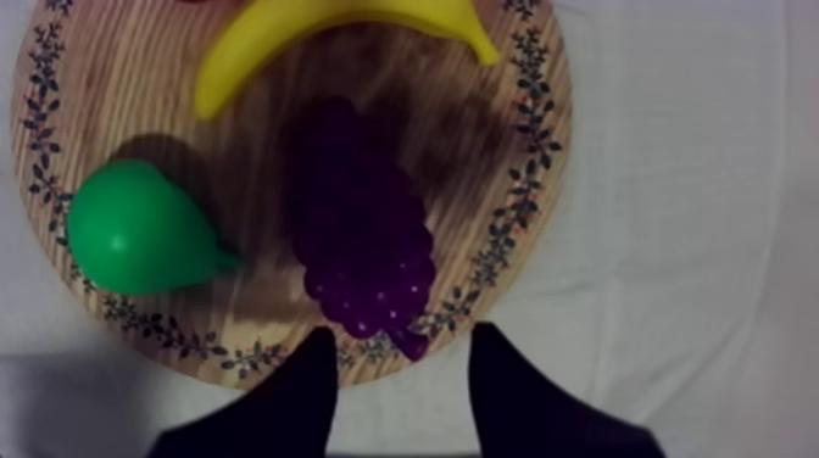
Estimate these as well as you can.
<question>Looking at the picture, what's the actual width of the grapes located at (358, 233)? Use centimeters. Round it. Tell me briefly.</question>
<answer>The grapes located at (358, 233) is approximately 6 centimeters in width.</answer>
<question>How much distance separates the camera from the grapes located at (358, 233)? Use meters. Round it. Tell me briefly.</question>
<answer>Along the camera's viewing axis, the grapes located at (358, 233) is 0.20 meters out.</answer>
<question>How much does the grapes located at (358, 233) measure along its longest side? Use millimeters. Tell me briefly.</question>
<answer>At its longest, the grapes located at (358, 233) measures roughly 112 millimeters.</answer>
